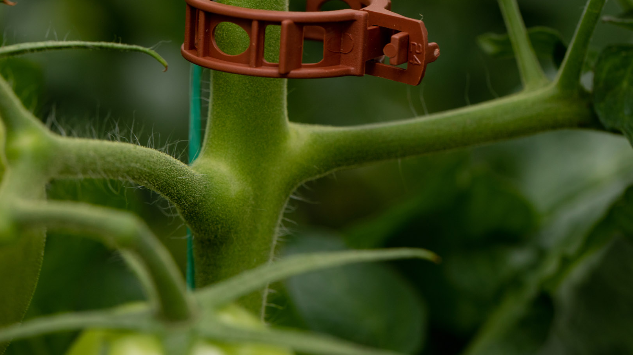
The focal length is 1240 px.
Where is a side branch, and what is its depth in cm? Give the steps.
Pixel: (437, 132)
Opposite edges: (291, 157), (590, 106)
Size in the image = sqrt((590 - 291)^2 + (157 - 106)^2) = 303 px
Physical size ≈ 4.3 cm
Depth = focal length * physical size / size in the image = 1240 * 4.3 / 303 = 17.6 cm
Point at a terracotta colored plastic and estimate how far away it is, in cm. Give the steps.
Pixel: (334, 29)
Opposite edges: (186, 24), (435, 43)
Size in the image = sqrt((435 - 186)^2 + (43 - 24)^2) = 250 px
Physical size ≈ 3.2 cm
Depth = focal length * physical size / size in the image = 1240 * 3.2 / 250 = 15.9 cm
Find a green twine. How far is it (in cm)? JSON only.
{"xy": [196, 78], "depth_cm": 18.4}
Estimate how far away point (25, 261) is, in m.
0.147
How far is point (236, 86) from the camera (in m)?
0.171
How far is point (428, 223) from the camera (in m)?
0.244
